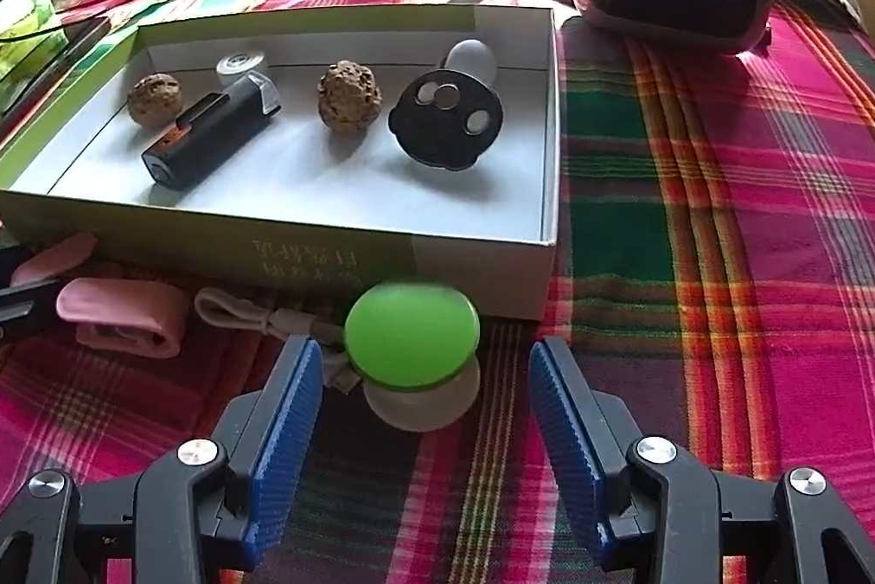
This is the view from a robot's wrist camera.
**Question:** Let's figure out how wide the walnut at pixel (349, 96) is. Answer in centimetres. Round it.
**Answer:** 3 cm

